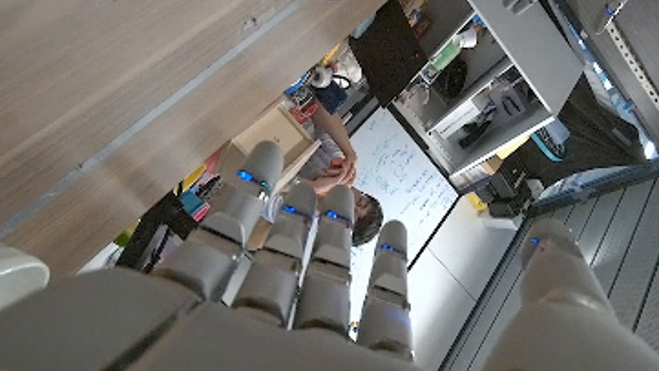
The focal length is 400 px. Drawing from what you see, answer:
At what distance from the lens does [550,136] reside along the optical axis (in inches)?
93.76

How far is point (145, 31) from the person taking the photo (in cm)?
31.3

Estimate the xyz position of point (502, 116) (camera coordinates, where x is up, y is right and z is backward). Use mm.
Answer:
(397, 1074, -2391)

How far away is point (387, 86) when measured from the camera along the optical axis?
119.2 cm

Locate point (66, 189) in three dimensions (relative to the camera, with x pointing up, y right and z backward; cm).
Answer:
(-0.6, -21.7, -39.4)

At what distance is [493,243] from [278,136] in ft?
8.207

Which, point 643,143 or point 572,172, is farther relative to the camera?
point 572,172

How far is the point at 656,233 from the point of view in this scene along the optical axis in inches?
72.72

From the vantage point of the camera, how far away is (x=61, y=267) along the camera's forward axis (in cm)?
53.0

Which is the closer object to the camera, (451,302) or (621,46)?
(621,46)

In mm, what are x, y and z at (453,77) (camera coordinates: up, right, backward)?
(625, 797, -2534)

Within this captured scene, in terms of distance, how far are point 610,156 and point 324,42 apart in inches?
90.31

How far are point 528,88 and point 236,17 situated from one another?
216.4 cm

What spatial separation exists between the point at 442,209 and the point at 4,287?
2.406m

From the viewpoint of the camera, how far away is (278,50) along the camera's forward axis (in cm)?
56.2

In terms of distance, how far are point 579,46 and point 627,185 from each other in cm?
89.1

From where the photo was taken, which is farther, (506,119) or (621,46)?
(506,119)

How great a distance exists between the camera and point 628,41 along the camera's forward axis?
198.3cm

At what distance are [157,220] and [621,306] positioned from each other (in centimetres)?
201.1

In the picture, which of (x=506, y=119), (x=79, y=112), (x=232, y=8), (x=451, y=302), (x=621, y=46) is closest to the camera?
(x=79, y=112)

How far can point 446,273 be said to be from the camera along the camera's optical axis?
107.40 inches

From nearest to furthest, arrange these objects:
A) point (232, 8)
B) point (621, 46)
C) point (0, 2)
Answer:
point (0, 2)
point (232, 8)
point (621, 46)

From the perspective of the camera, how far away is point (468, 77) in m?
2.488
